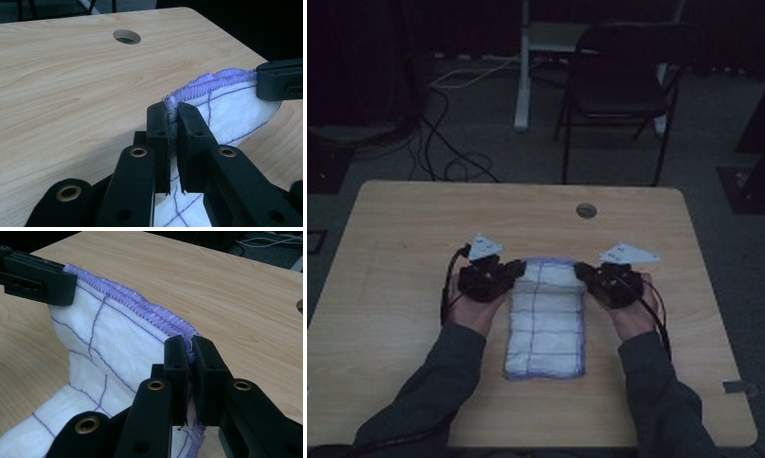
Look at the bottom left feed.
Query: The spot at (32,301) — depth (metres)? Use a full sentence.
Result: The camera is separated from the spot at (32,301) by 0.351m.
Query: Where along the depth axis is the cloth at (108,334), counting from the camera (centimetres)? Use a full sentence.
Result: The depth of the cloth at (108,334) is 11.9cm.
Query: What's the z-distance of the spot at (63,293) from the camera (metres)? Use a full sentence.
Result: The spot at (63,293) lies at roughly 0.129m from the camera.
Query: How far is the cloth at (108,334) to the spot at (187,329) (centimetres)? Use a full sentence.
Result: The 3D distance between the cloth at (108,334) and the spot at (187,329) comes to 4.6cm.
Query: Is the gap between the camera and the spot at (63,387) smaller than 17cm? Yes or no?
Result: No
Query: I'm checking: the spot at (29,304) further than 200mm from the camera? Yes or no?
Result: Yes
